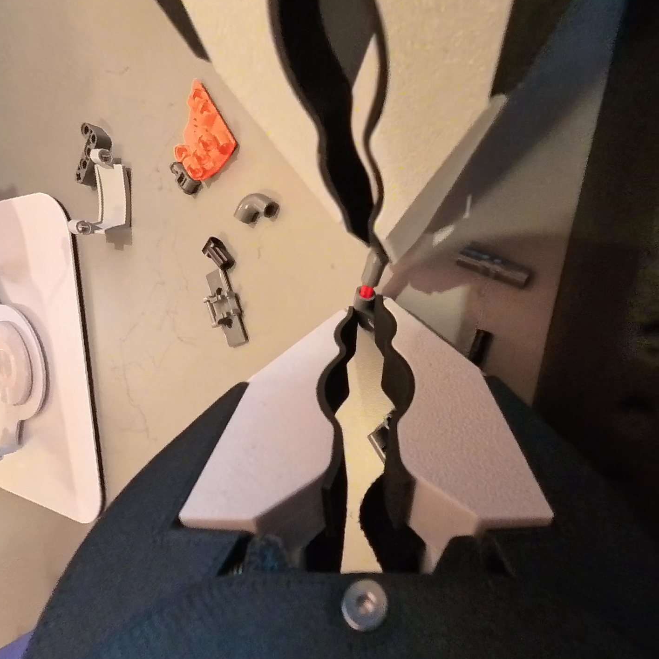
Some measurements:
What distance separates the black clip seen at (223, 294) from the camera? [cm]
approximately 18.7cm
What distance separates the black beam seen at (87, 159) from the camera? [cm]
approximately 23.0cm
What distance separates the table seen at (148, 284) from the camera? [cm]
approximately 22.6cm
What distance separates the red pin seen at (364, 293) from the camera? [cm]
approximately 14.2cm
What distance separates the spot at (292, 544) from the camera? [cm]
approximately 7.0cm
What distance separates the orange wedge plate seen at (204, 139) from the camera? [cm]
approximately 17.3cm
